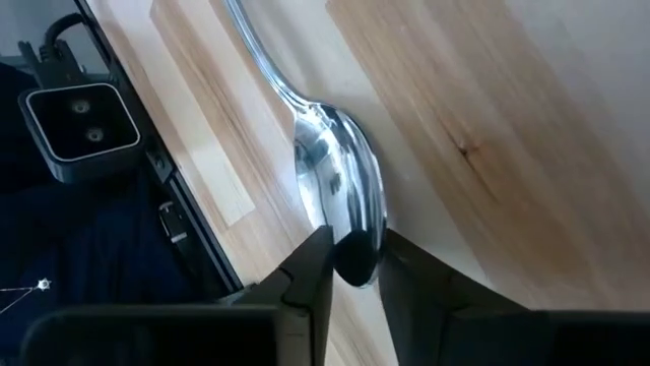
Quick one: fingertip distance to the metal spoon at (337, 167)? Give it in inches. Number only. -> 1.0
